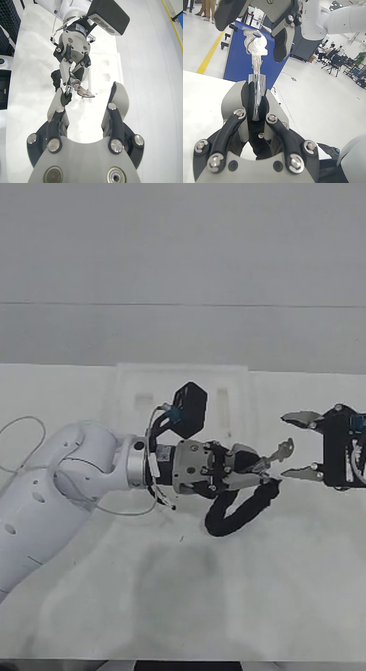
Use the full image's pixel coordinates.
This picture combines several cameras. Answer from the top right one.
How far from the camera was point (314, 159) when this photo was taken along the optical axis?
0.067 meters

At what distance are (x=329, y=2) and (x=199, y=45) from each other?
7.317 meters

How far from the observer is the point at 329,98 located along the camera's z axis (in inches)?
108.01

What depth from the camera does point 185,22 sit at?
2.591 metres

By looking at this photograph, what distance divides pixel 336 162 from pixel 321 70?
14.976ft

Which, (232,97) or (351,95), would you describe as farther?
(351,95)

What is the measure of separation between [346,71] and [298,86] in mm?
4993

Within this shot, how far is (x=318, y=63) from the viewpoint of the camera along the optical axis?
5618 mm

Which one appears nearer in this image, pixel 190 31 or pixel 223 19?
pixel 223 19

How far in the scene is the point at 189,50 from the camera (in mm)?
1632

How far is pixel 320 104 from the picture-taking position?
2309 mm

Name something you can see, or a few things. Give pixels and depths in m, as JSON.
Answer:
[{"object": "blue cabinet", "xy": [240, 46], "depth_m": 0.937}, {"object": "lock", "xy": [256, 88], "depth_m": 0.109}]

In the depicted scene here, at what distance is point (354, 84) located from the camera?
5008mm

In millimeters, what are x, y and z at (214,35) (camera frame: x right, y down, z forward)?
(-1685, -1609, 2719)

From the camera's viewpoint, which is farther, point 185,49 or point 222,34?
point 222,34

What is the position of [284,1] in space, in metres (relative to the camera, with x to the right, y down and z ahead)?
(0.013, -0.113, 0.131)

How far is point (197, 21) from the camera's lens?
3.083 m
